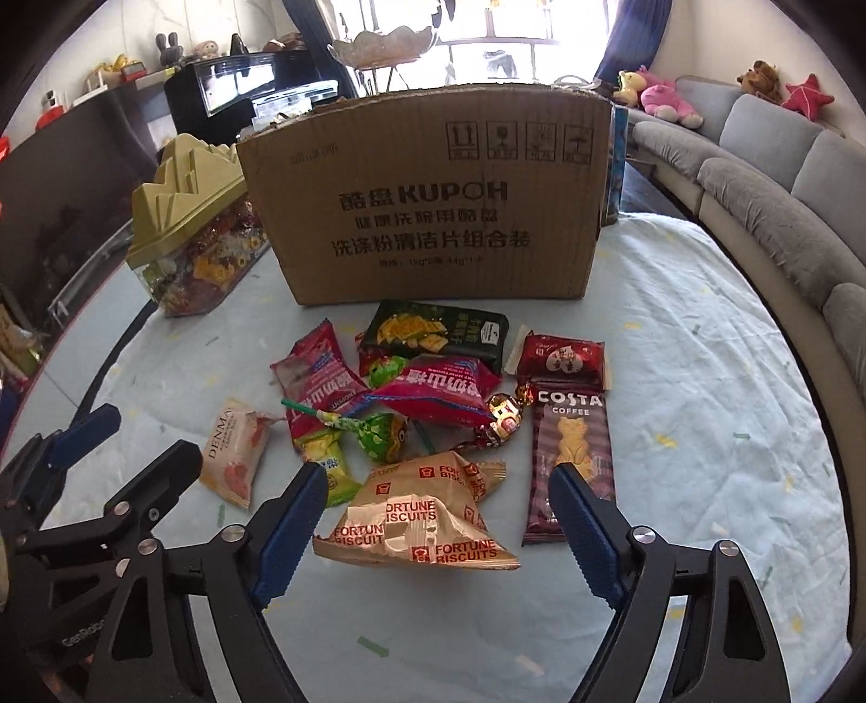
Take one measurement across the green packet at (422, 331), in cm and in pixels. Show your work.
True span: about 8.5 cm
Endpoints: (370, 324), (504, 344)
Span in the image = sqrt((504 - 370)^2 + (344 - 324)^2) = 135 px
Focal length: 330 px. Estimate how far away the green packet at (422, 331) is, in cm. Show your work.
Depth = focal length * true span / span in the image = 330 * 8.5 / 135 = 20.8 cm
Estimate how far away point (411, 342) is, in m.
0.191
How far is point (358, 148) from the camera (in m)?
0.153
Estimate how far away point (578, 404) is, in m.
0.167
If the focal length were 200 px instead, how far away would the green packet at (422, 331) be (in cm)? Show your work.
Depth = focal length * true span / span in the image = 200 * 8.5 / 135 = 12.6 cm
